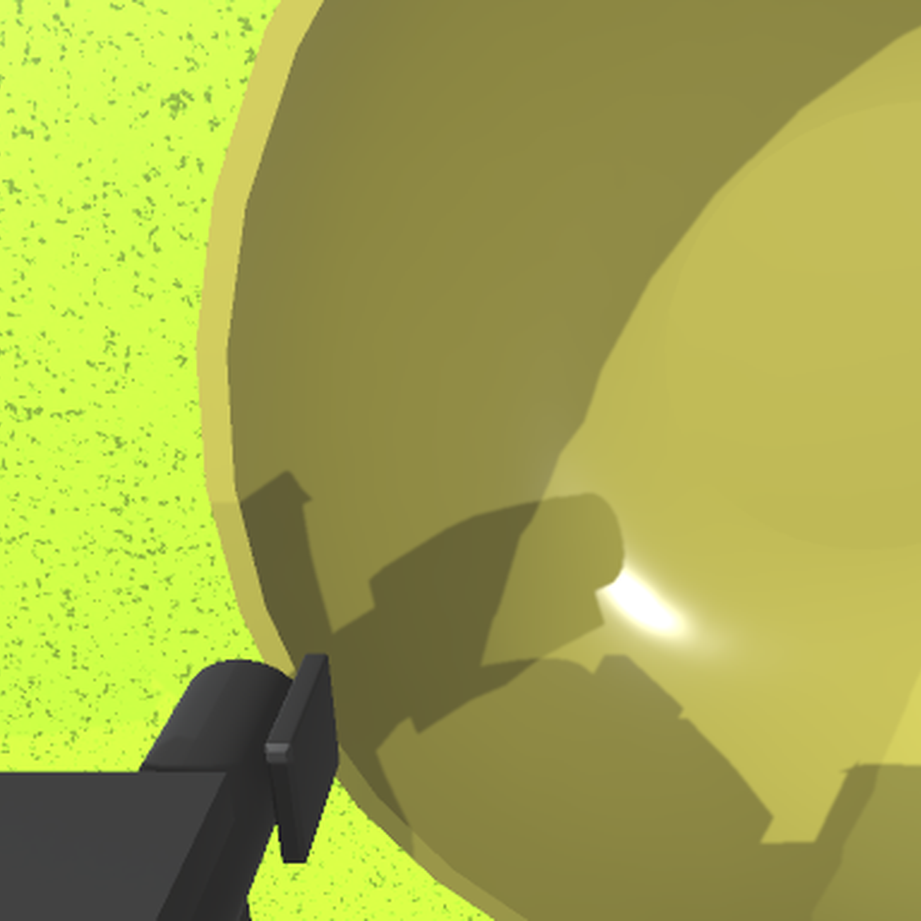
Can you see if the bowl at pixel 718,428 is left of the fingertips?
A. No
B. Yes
A
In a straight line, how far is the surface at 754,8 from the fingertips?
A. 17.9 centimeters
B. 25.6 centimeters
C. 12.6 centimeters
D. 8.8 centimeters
D
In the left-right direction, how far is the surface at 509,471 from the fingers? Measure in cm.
left 2.0 centimeters
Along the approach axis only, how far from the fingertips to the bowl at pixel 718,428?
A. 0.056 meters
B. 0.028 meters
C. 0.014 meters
A
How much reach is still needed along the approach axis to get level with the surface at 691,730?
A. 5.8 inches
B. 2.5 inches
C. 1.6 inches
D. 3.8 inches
C
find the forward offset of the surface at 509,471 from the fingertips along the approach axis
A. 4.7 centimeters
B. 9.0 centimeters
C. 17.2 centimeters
A
